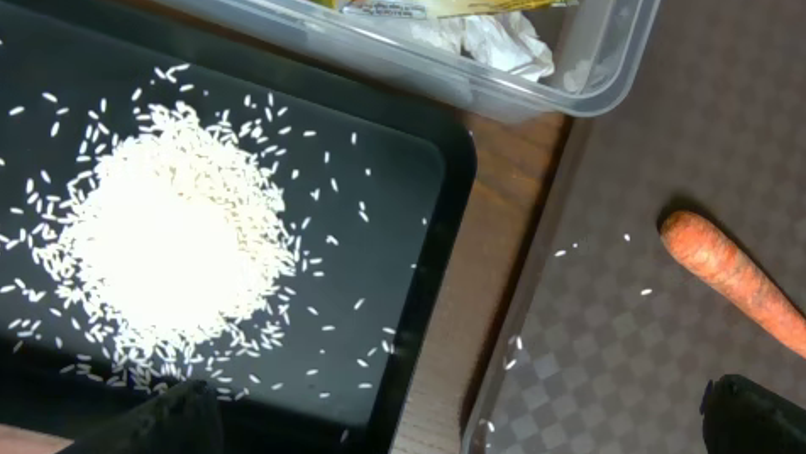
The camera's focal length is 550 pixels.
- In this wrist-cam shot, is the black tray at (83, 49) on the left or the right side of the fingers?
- Left for the black tray at (83, 49).
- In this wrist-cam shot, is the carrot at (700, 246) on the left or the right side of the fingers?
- Right for the carrot at (700, 246).
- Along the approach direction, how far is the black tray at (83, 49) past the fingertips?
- About 20.7 cm along the axis.
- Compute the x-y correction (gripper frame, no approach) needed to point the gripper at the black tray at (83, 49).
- It's 18.6 cm to the left and 2.6 cm up in the gripper's frame.
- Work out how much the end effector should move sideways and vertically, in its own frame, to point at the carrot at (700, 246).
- The alignment correction needed for the carrot at (700, 246) in the gripper frame is 13.3 cm to the right and 7.7 cm down.
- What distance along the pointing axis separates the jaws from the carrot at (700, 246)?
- 19.2 cm along the approach axis.
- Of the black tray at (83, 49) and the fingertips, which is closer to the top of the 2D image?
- The black tray at (83, 49) is nearer the top of the 2D image than the fingertips.
